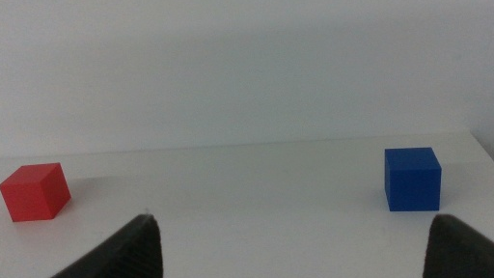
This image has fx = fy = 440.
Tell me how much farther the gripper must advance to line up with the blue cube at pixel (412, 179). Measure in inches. 11.9
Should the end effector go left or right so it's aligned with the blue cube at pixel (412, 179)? right
